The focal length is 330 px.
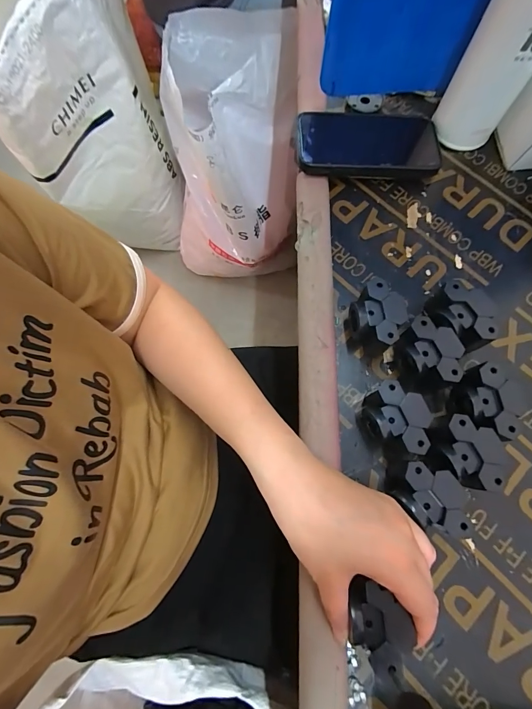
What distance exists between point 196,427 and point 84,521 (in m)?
0.13

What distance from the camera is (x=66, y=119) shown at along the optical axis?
2.127 ft

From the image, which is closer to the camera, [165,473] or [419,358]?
[419,358]

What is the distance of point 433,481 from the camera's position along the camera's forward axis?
0.770 ft

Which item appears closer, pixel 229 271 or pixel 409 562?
pixel 409 562

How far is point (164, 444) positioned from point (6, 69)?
62.7 cm

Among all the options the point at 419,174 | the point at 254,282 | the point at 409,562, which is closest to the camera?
the point at 409,562

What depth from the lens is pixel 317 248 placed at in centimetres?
32.2

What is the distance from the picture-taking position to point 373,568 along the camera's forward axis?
0.20 metres

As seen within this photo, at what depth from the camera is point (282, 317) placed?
3.581 ft

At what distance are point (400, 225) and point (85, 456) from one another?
0.35 meters

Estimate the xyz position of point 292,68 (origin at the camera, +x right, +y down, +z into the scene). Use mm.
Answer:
(52, -560, 654)

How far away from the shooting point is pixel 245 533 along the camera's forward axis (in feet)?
1.38

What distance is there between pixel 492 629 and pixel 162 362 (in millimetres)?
327

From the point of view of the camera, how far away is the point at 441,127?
0.37m

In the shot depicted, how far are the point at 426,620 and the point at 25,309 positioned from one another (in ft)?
1.01

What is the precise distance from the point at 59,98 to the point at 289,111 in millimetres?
437

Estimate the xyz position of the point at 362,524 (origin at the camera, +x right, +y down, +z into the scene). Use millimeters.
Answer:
(59, 104, 205)

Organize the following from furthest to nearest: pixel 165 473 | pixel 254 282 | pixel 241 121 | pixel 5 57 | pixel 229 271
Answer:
pixel 254 282 > pixel 229 271 > pixel 241 121 > pixel 5 57 > pixel 165 473

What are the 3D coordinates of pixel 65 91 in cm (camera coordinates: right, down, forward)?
(-36.9, -48.5, 61.7)

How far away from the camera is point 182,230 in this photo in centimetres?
96.3

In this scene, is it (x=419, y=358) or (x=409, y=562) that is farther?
(x=419, y=358)

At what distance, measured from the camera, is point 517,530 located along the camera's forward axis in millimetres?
263
